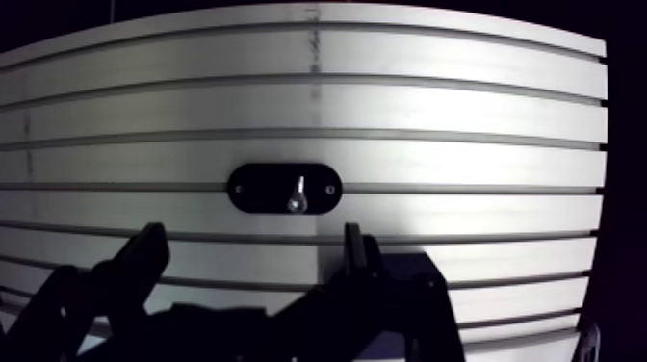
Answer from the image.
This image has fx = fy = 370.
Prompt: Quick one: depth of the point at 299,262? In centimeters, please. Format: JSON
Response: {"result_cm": 35}

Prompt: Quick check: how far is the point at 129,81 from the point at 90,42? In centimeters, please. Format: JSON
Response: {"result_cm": 7}

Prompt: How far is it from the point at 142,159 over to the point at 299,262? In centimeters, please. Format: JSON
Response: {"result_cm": 19}

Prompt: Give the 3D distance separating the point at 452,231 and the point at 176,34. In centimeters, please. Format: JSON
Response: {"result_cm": 33}

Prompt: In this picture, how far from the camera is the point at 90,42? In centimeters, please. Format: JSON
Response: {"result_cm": 32}

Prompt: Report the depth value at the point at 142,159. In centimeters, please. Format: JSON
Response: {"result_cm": 34}

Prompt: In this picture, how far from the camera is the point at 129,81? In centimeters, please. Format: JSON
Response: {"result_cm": 33}

